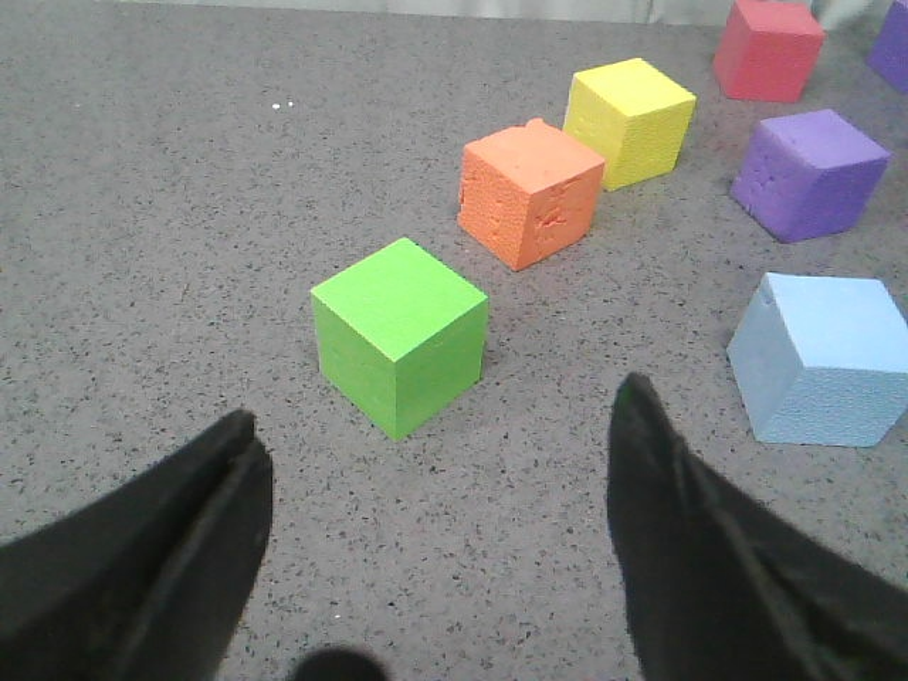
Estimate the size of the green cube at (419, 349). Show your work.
Physical size ≈ 8.6 cm
Edges: (342, 272), (461, 391)
Apparent size = √((461 - 342)² + (391 - 272)²) = 168 px
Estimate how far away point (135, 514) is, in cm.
7.8
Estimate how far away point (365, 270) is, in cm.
33.6
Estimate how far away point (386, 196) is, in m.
0.478
